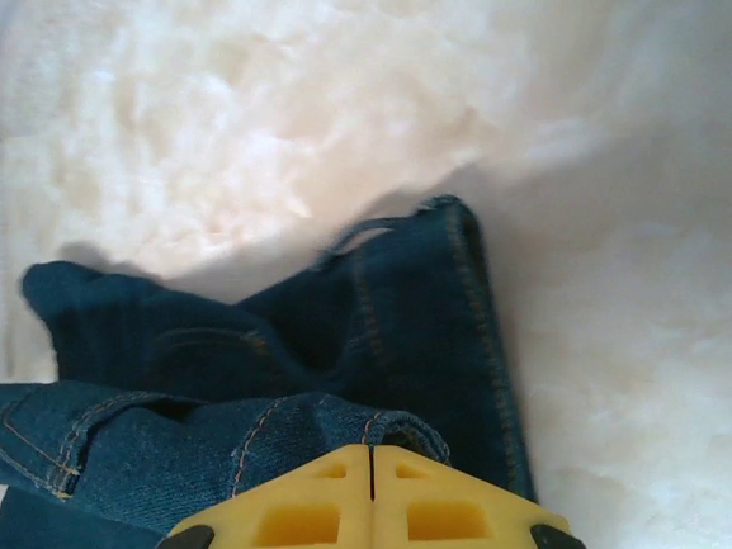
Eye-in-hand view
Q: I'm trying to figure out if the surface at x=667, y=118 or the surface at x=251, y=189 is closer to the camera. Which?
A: the surface at x=667, y=118
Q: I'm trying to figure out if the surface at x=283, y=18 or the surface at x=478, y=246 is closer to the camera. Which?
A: the surface at x=478, y=246
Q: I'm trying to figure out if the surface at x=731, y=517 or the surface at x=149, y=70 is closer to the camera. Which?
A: the surface at x=731, y=517
